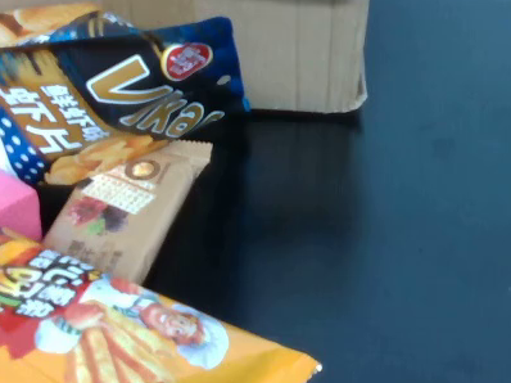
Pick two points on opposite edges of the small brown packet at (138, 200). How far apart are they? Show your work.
True size ≈ 5.0 cm
Edge pixels: (93, 175), (174, 220)
Size in the image = sqrt((174 - 93)^2 + (220 - 175)^2) = 93 px
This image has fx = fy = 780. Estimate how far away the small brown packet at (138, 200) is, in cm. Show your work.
Distance = focal length * true size / size in the image = 780 * 5.0 / 93 = 41.9 cm
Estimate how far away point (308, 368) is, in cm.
33.6
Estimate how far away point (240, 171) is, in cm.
45.1
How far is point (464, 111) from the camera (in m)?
0.519
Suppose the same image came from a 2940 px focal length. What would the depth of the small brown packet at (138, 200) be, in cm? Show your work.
Distance = focal length * true size / size in the image = 2940 * 5.0 / 93 = 158.1 cm
